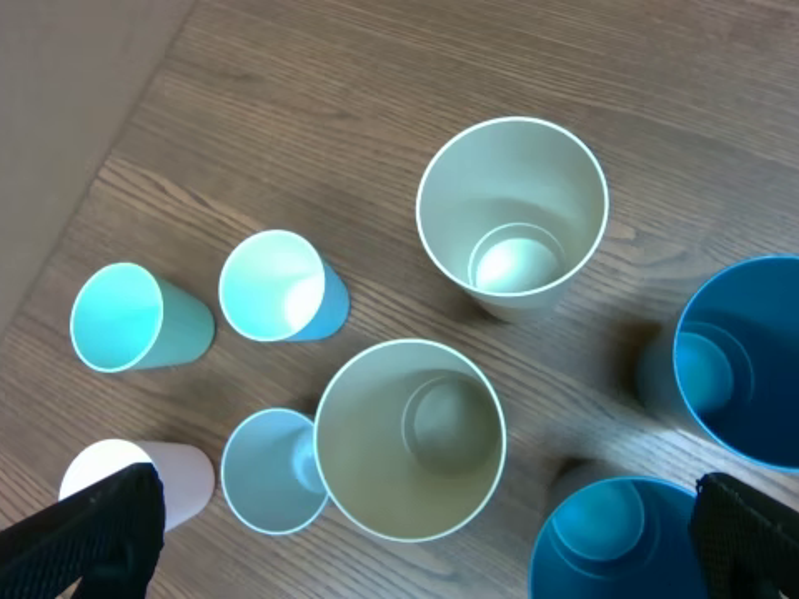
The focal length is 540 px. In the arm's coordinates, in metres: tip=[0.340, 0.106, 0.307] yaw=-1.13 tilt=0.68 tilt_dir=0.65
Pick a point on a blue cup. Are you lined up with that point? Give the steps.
Blue cup: pixel (140, 325)
Going straight down, the gripper lands at: (503, 433)
Offset right in the image: about -0.295 m
Offset up in the image: about 0.083 m
Image right, in the arm's axes = (cos(yaw), sin(yaw)) = (cos(-1.13), sin(-1.13)) = (0.427, -0.904)
Image up, in the arm's axes = (-sin(yaw), cos(yaw)) = (0.904, 0.427)
Move = offset right * image right + offset up * image up = -0.295 * (0.427, -0.904) + 0.083 * (0.904, 0.427) = (-0.051, 0.302) m
Goal = tip + move = (0.340, 0.106) + (-0.051, 0.302) = (0.289, 0.408) m
Length of the move = sqrt((-0.051)^2 + 0.302^2) = 0.306 m
Lined up (within 0.02 m)? 0.306 >= 0.02, so no
